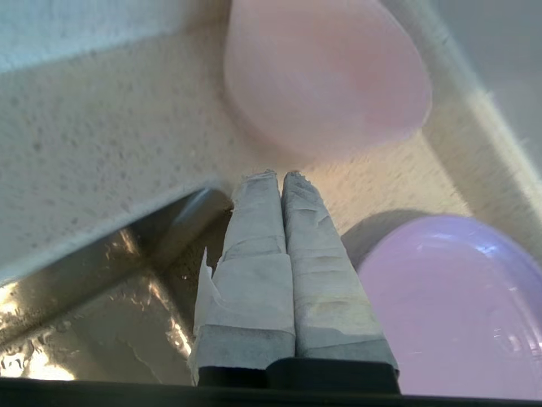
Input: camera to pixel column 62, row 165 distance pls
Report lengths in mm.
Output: 174 mm
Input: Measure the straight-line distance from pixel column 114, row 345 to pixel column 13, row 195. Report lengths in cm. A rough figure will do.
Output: 25 cm
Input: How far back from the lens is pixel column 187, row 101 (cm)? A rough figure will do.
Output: 21 cm
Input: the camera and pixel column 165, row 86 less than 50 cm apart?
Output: Yep
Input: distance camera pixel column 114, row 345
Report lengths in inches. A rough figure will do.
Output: 14 in
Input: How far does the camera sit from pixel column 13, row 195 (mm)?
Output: 162 mm
